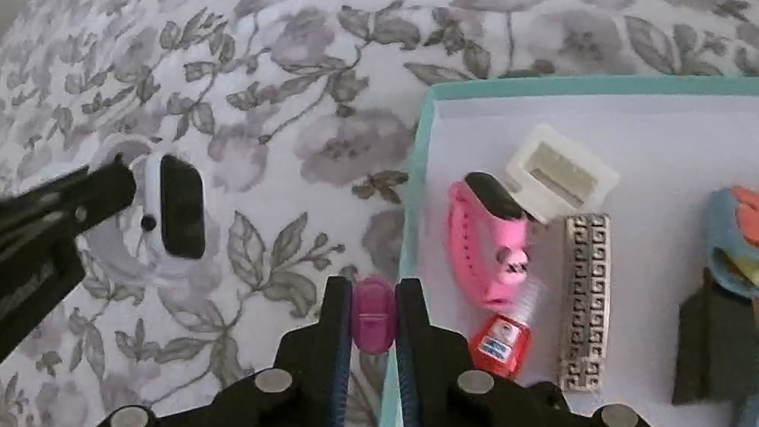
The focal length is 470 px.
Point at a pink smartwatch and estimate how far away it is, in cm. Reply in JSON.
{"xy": [488, 227], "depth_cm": 19.2}
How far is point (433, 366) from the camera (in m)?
0.083
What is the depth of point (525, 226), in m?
0.187
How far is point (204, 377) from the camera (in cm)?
24.4
